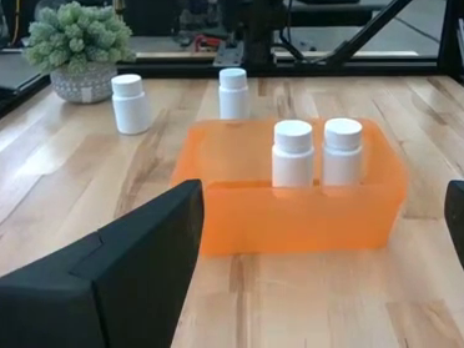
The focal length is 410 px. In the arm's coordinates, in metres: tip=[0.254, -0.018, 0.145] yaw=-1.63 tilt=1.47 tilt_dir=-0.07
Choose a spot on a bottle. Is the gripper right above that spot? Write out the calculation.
Bottle: at (343, 129)
Where the gripper would land: below the picture
Gap right in the picture ≈ 0.042 m
Gap up in the picture ≈ 0.254 m
Picture right, in the arm's axes = (cos(yaw), sin(yaw)) = (cos(-1.63), sin(-1.63)) = (-0.059, -0.998)
Picture up, in the arm's axes = (-sin(yaw), cos(yaw)) = (0.998, -0.059)
Move = gap right * picture right + gap up * picture up = 0.042 * (-0.059, -0.998) + 0.254 * (0.998, -0.059) = (0.251, -0.057) m
New position = tip + move = (0.254, -0.018) + (0.251, -0.057) = (0.505, -0.075) m
Distance to move = sqrt(0.251^2 + (-0.057)^2) = 0.257 m
Lined up (within 0.02 m)? 0.257 >= 0.02, so no
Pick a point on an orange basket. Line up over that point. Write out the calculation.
Orange basket: at (263, 218)
Where the gripper would land: below the picture
Gap right in the picture ≈ -0.029 m
Gap up in the picture ≈ 0.173 m
Picture right, in the arm's axes = (cos(yaw), sin(yaw)) = (cos(-1.63), sin(-1.63)) = (-0.059, -0.998)
Picture up, in the arm's axes = (-sin(yaw), cos(yaw)) = (0.998, -0.059)
Move = gap right * picture right + gap up * picture up = -0.029 * (-0.059, -0.998) + 0.173 * (0.998, -0.059) = (0.174, 0.019) m
New position = tip + move = (0.254, -0.018) + (0.174, 0.019) = (0.428, 0.001) m
Distance to move = sqrt(0.174^2 + 0.019^2) = 0.175 m
Lined up before the move (within 0.02 m)? 0.175 >= 0.02, so no
